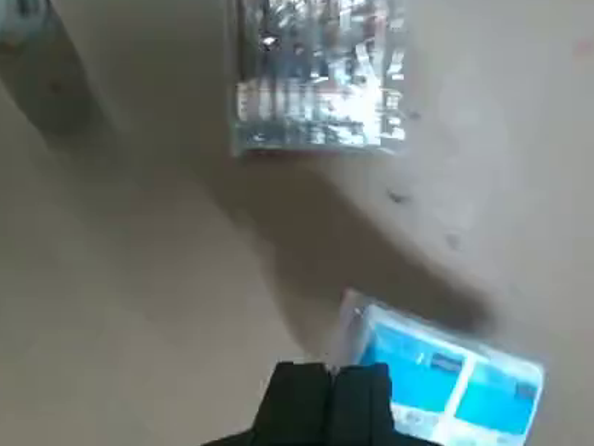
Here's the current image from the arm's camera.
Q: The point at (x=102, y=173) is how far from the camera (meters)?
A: I'd estimate 0.253 m.
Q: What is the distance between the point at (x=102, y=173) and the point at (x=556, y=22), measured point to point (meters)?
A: Approximately 0.204 m.
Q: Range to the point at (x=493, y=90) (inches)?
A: Looks like 9.2 in.
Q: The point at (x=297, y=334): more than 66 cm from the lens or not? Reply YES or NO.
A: NO
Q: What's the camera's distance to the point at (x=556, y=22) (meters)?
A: Estimated at 0.222 m.
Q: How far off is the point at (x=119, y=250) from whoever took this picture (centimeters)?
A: About 26.3 cm from the camera.
